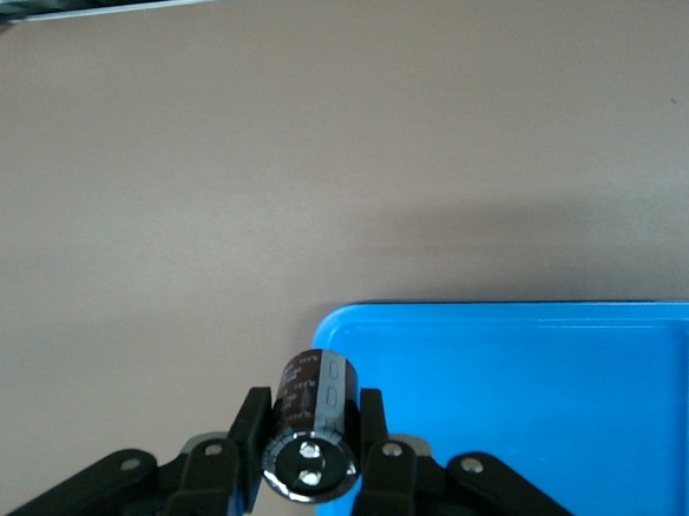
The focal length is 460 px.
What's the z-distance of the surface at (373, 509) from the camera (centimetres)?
Around 8.8cm.
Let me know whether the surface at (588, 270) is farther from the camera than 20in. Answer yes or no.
No.
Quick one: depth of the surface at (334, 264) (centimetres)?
Around 39.3cm.
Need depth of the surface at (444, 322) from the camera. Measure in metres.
Around 0.381m.
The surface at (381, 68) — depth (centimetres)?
Around 38.1cm.
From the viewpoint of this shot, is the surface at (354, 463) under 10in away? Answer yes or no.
Yes.
